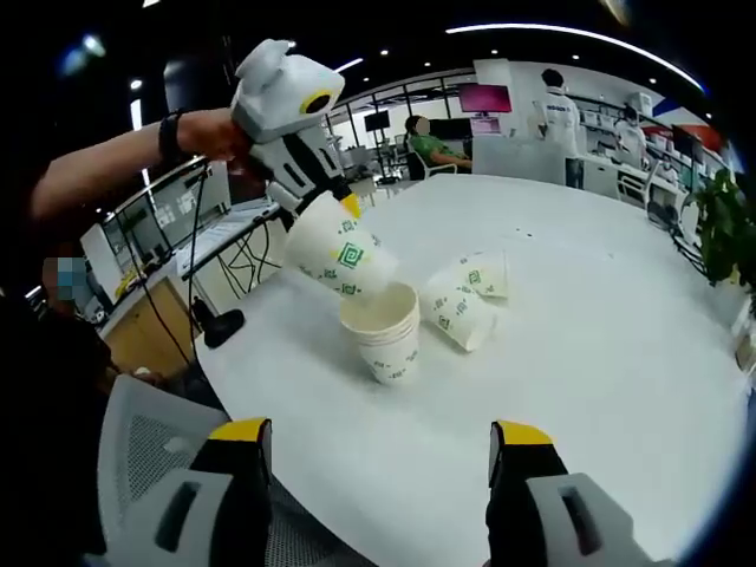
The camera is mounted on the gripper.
> Let me know the depth of the paper cup @ 450,304. Report lengths in cm. Answer in a sentence.
It's 27.1 cm away.
> Would a 9 cm slot accommodate the paper cup @ 450,304 widthwise? Return a boolean.
true
